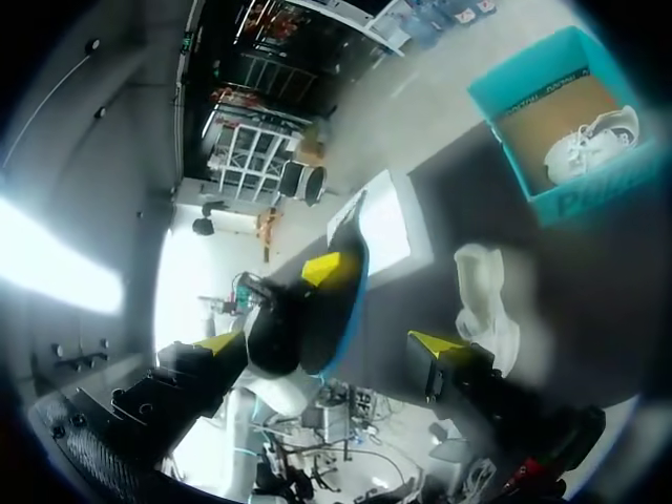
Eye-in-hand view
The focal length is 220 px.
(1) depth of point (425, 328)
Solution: 52.6 centimeters.
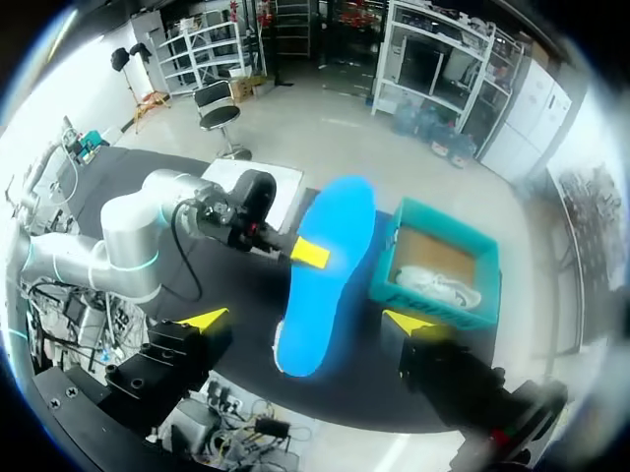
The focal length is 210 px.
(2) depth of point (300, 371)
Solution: 20.7 centimeters.
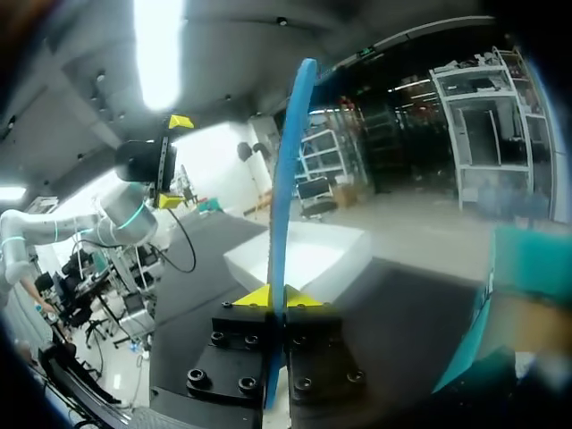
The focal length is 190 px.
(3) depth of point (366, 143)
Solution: 331.7 centimeters.
